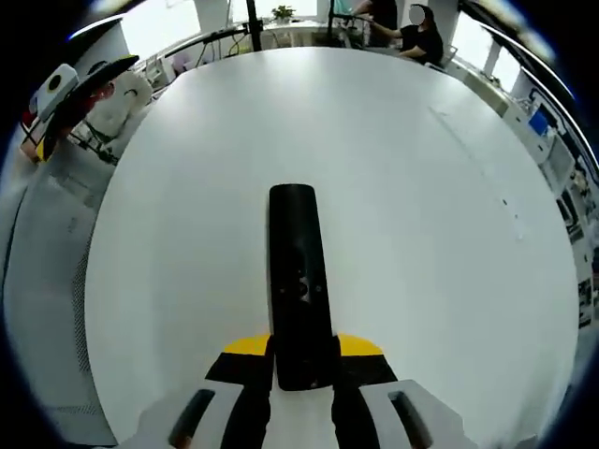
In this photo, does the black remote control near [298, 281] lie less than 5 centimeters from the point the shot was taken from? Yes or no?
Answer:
No
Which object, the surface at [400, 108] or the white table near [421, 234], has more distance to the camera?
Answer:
The surface at [400, 108]
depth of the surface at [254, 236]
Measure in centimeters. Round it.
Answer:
16 centimeters
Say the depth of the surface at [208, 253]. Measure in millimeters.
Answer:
159 millimeters
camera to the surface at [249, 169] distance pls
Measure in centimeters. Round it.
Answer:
19 centimeters
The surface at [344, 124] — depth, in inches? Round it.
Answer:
9 inches
